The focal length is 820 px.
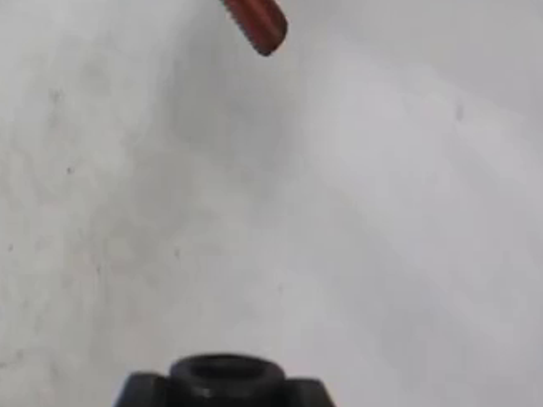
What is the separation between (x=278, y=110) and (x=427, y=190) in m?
0.084

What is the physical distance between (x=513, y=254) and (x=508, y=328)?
0.038 meters

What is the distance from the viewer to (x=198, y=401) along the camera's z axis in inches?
4.00

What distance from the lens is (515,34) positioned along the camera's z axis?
0.467 metres

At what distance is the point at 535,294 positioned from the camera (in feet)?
1.274

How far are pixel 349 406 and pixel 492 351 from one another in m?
0.072

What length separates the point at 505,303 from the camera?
384 mm

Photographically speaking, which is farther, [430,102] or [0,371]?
[430,102]

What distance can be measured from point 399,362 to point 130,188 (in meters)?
0.144

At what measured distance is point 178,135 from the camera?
399mm

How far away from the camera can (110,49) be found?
41.8 centimetres

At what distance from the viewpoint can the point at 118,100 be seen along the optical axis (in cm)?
40.3

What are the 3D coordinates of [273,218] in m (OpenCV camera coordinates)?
(0.001, 0.007, 0.386)

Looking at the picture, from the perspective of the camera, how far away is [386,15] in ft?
1.502

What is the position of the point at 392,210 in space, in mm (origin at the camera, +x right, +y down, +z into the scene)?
(58, 3, 399)

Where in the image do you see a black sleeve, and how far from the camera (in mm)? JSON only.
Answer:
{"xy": [226, 372], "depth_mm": 109}
